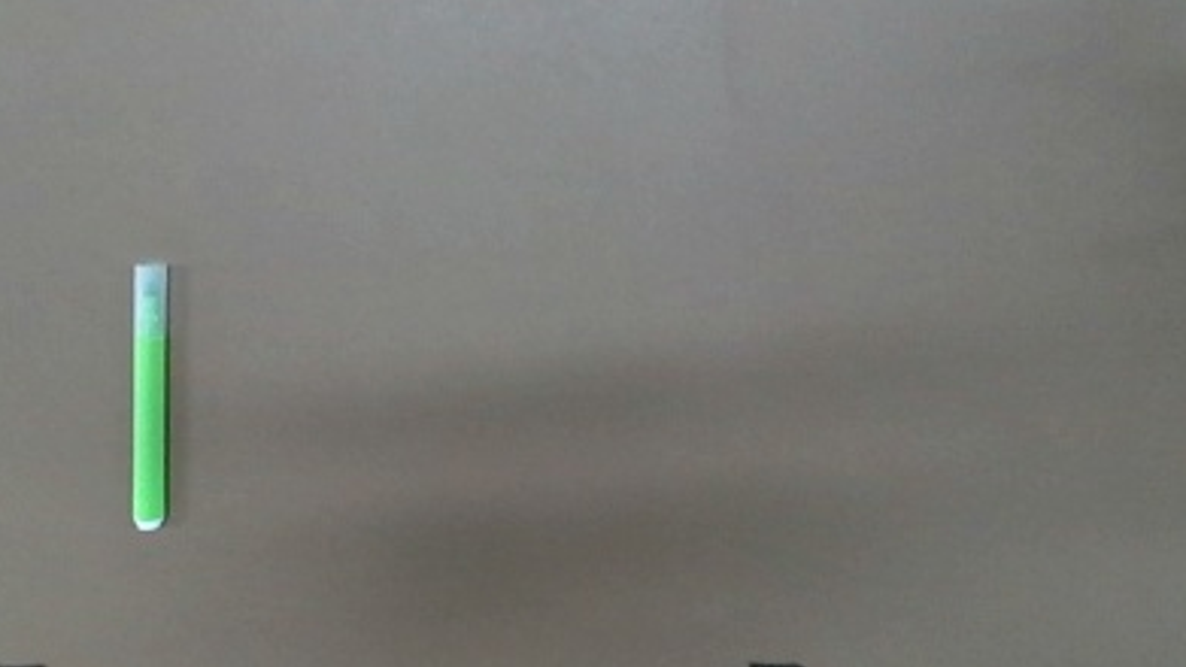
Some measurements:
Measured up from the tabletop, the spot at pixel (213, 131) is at 0 mm.
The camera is 550 mm above the tabletop.
